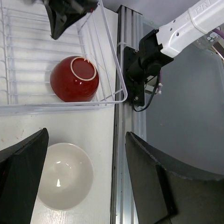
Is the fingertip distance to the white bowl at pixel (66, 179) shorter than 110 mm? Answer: nope
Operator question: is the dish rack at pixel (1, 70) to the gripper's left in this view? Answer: yep
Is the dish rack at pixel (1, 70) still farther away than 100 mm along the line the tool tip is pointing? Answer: yep
